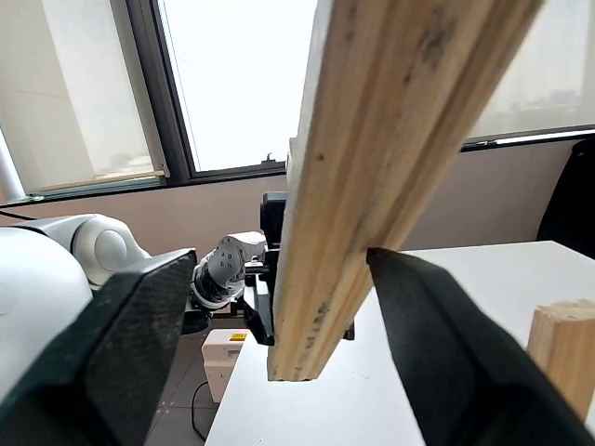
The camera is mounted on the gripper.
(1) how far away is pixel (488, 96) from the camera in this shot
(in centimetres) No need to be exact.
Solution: Approximately 8 centimetres.
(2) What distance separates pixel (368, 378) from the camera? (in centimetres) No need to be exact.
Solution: Approximately 42 centimetres.
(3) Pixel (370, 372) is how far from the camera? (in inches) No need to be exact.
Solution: Approximately 17 inches.
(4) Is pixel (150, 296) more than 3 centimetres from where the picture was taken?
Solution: Yes.
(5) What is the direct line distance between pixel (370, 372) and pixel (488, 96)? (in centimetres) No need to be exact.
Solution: Approximately 43 centimetres.
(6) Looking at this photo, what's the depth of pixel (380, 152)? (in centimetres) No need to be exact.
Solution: Approximately 9 centimetres.
